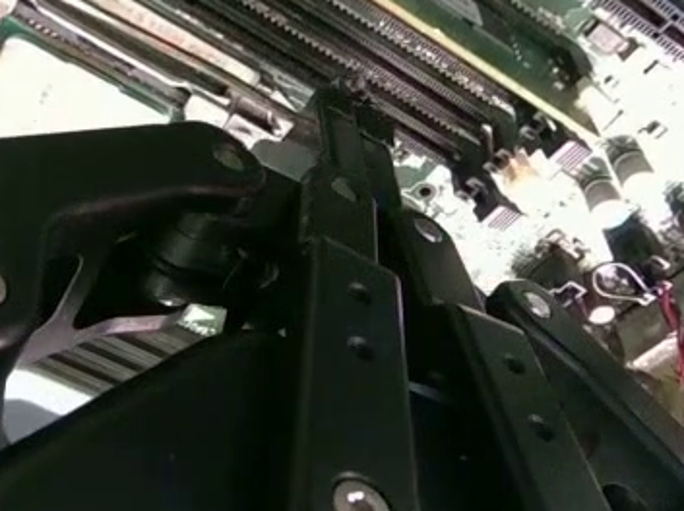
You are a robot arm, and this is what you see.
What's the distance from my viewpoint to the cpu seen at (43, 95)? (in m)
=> About 0.157 metres from the camera.
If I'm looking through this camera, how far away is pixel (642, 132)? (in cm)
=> That's 17.1 centimetres.
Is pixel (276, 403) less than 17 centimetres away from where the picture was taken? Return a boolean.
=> True
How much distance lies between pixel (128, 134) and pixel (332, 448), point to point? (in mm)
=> It comes to 56 millimetres.
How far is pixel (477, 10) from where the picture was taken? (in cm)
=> The depth is 14.6 centimetres.
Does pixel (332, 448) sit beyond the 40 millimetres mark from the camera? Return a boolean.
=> True
